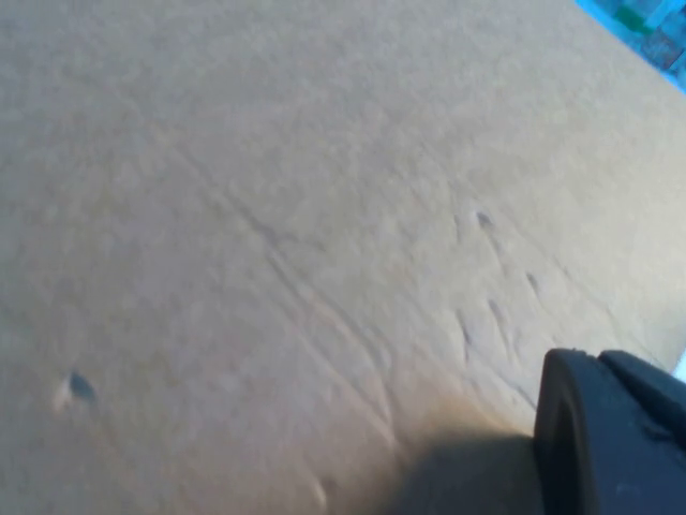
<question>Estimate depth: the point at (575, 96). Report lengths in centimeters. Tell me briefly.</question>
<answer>The estimated depth of the point at (575, 96) from the camera is 21.5 cm.</answer>
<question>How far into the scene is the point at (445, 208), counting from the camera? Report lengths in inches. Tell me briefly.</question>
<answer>The point at (445, 208) has a depth from the camera of 6.2 in.</answer>
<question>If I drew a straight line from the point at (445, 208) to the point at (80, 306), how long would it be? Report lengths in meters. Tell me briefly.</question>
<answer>The distance from the point at (445, 208) to the point at (80, 306) is 0.086 m.</answer>
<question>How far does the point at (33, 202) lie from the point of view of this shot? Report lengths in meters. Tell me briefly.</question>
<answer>The point at (33, 202) lies at roughly 0.114 m from the camera.</answer>
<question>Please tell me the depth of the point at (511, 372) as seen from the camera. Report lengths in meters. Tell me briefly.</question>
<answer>The point at (511, 372) lies at roughly 0.134 m from the camera.</answer>
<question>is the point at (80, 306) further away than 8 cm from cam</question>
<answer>yes</answer>
